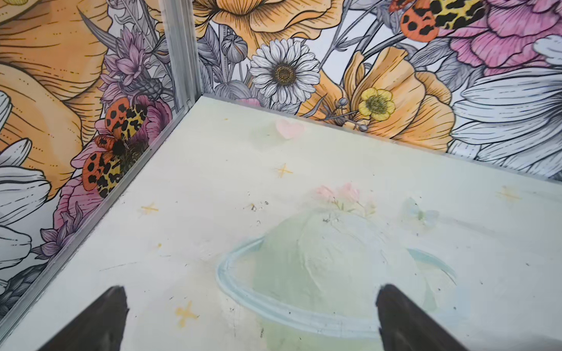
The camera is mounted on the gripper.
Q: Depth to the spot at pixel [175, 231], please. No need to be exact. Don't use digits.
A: thirty-two centimetres
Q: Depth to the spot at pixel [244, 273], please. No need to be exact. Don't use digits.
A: thirty centimetres
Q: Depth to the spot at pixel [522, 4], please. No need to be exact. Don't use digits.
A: thirty-three centimetres
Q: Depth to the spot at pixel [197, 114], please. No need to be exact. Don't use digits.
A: forty-six centimetres
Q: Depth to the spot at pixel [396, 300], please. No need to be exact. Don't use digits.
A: nine centimetres
